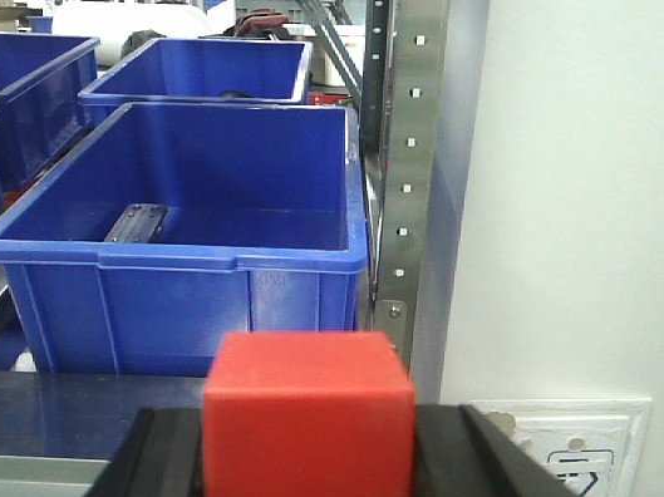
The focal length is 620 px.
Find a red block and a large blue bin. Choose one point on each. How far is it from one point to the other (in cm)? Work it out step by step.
Red block: pixel (309, 411), depth: about 9.1 cm
Large blue bin: pixel (261, 250), depth: about 53.7 cm
Gap in the image plane: about 6.0 cm
Depth gap = 53.7 - 9.1 = 44.6 cm
Straight-line distance = sqrt(gap in the image plane^2 + depth gap^2) = sqrt(6.0^2 + 44.6^2) = 45.0 cm
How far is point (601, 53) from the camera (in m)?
0.653
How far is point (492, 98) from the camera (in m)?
0.684
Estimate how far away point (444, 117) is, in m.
0.800
